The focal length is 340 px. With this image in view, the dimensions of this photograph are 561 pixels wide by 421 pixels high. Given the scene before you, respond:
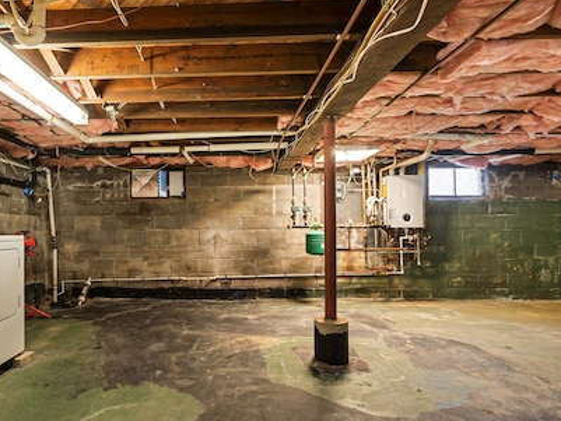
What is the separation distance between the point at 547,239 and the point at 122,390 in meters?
6.37

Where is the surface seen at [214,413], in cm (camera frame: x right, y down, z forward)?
(-40, 120, 188)

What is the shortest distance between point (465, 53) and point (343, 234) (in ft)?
10.9

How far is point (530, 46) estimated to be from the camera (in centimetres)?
233

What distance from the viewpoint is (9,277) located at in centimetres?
215

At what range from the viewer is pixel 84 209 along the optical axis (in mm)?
4669

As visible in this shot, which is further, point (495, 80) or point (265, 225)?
point (265, 225)

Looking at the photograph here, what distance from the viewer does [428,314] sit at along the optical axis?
4.63 meters

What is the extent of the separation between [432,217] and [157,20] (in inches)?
196

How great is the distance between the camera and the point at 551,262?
595cm

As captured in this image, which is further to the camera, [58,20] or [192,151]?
[192,151]

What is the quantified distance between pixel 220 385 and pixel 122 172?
376 centimetres

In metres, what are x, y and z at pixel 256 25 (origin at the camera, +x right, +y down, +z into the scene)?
(-0.16, -1.01, 1.90)

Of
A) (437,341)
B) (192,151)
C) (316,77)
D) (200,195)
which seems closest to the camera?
(316,77)

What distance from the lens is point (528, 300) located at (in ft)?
19.2

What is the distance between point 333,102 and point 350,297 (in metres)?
3.57

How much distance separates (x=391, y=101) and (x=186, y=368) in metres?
2.66

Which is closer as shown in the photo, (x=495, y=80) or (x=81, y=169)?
(x=495, y=80)

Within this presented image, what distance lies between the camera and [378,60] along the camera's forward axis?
6.61 feet

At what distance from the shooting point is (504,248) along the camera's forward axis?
585cm

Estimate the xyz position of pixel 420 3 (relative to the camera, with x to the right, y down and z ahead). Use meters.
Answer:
(0.53, -0.83, 1.55)

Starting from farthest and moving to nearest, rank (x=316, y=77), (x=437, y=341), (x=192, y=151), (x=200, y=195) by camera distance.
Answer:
(x=200, y=195) → (x=192, y=151) → (x=437, y=341) → (x=316, y=77)

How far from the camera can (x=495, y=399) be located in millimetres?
2389
